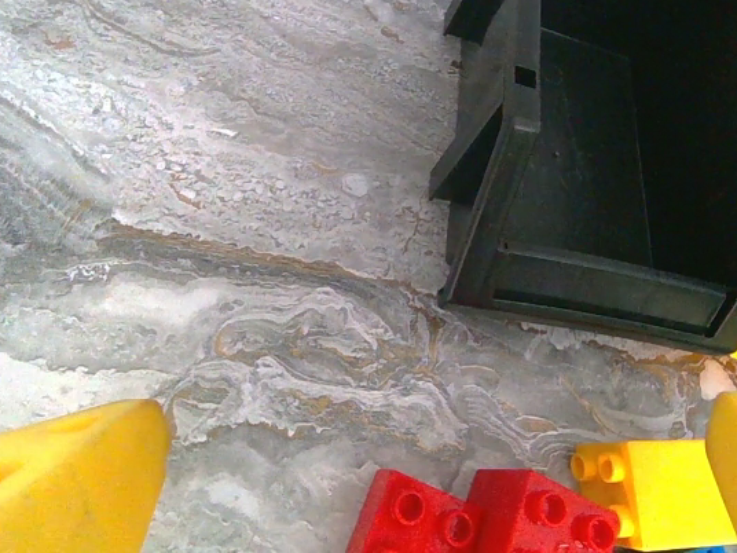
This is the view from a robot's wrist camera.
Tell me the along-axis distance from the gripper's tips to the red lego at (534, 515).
Estimated 3.0 centimeters.

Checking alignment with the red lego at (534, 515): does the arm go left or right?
It's right for the red lego at (534, 515).

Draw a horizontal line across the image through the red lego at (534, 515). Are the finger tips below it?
No.

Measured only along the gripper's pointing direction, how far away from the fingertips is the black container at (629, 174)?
Something like 18.1 centimeters.

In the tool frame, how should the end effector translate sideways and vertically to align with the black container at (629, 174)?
The gripper should go 9.6 centimeters to the right and 2.0 centimeters down.

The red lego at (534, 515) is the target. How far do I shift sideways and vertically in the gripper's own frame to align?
The alignment correction needed for the red lego at (534, 515) in the end effector's frame is 2.8 centimeters to the right and 6.5 centimeters down.

